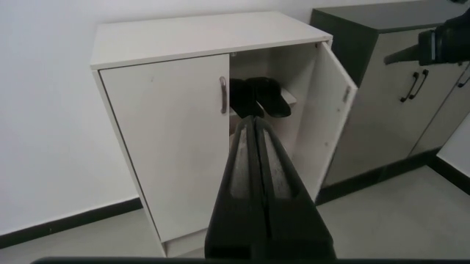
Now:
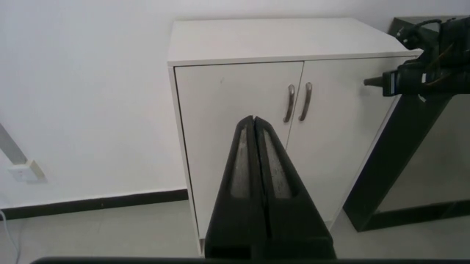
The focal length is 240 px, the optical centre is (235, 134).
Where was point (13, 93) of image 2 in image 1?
out of view
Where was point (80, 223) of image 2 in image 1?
[25, 254]
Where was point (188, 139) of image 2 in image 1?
[128, 143]
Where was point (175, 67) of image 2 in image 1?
[99, 70]
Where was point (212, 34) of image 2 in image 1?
[139, 35]
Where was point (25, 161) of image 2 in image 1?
out of view
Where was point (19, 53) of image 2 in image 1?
out of view
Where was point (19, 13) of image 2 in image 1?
out of view
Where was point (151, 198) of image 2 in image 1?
[106, 212]
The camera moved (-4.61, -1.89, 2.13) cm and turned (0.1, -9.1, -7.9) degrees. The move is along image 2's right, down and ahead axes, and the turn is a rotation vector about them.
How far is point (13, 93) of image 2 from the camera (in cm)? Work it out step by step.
Same point in image 1: out of view, so can't triangulate
Depth by eye ~ 67.3 cm
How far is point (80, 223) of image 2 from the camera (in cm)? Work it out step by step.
Same point in image 1: (25, 254)
Lens distortion: small
Without the rotation = (25, 254) rotated by (-0.1, 9.1, 7.9) degrees = (72, 216)
Shift in x = 72 - 80 = -8 px, too small to triangulate
Depth by eye ~ 96.9 cm
